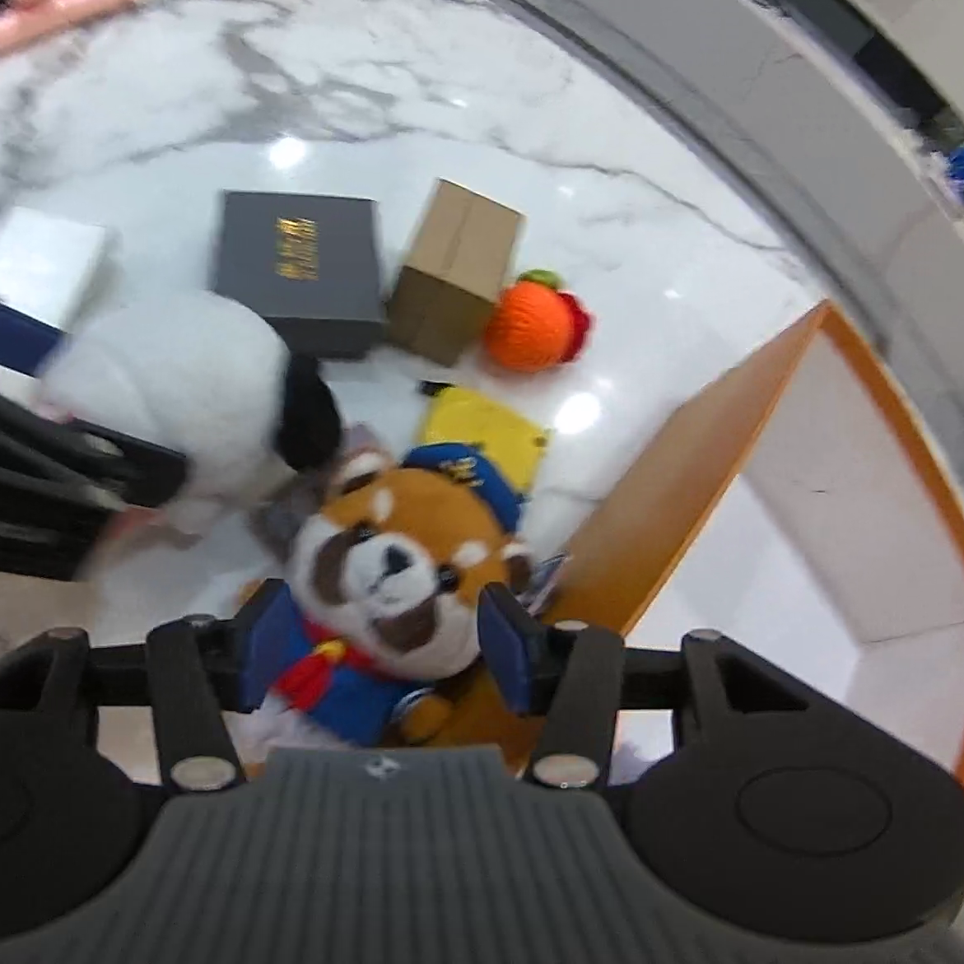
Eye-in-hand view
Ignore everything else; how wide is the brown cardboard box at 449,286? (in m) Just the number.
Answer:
0.036
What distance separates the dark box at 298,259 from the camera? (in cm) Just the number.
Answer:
23.0
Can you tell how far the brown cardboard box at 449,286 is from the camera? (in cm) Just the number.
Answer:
22.0
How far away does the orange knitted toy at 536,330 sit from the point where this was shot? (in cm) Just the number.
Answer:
25.2
